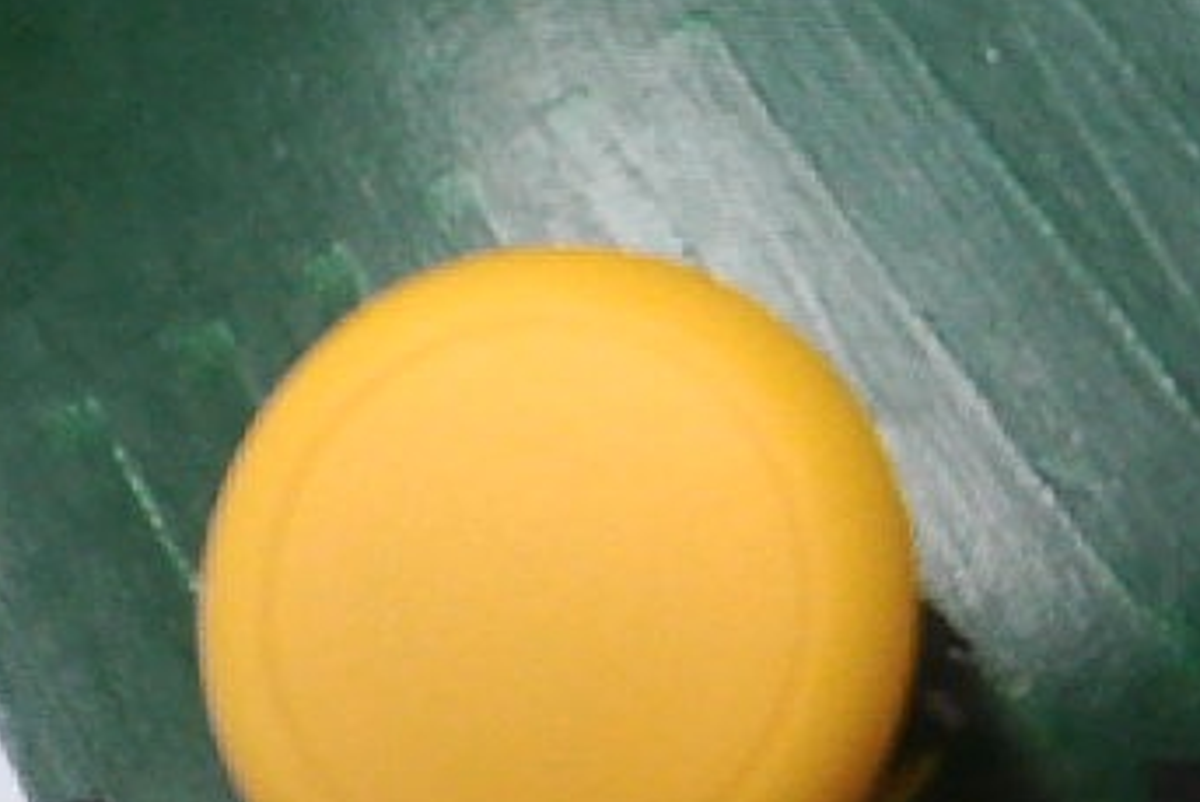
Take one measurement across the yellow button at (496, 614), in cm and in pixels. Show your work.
Real size ≈ 4.2 cm
Edge pixels: (201, 614), (914, 614)
Size in the image = 914 − 201 = 713 px
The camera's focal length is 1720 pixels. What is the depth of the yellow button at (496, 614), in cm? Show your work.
Depth = focal length × real size ÷ size in the image = 1720 × 4.2 ÷ 713 = 10.1 cm
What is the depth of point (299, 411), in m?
0.104
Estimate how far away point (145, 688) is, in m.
0.170
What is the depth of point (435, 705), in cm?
9.8
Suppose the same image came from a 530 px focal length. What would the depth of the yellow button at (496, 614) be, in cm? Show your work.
Depth = focal length × real size ÷ size in the image = 530 × 4.2 ÷ 713 = 3.1 cm
